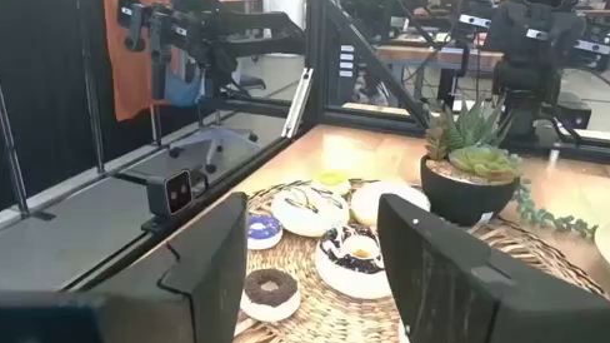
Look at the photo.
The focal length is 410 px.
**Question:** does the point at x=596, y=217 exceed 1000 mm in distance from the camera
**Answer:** No.

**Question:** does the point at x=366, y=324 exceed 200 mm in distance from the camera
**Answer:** Yes.

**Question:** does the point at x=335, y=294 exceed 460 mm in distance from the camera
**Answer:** No.

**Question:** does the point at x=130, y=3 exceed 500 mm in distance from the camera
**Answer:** Yes.

